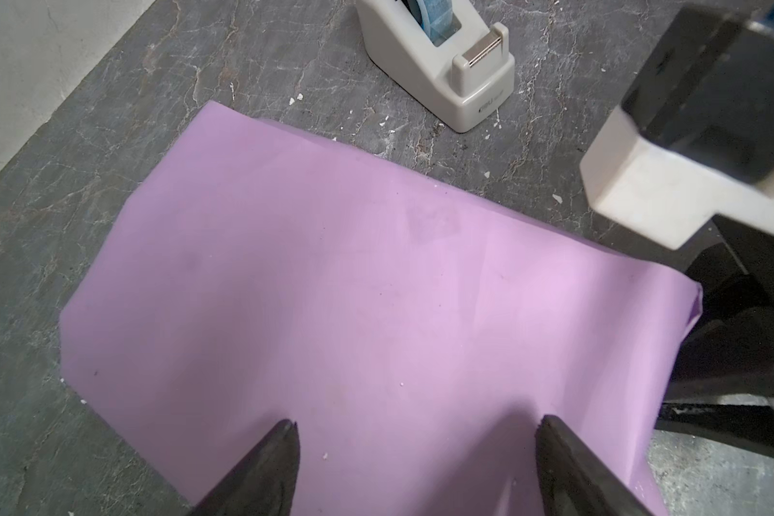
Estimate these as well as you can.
The paper near (355,283) — left of the gripper or not?
=> yes
Need depth of the paper near (355,283) from the camera. In centimetres, please.
=> approx. 11.8 cm
On the wrist camera, does the arm need to shift up or down to be pointed dead at the paper near (355,283)?
=> up
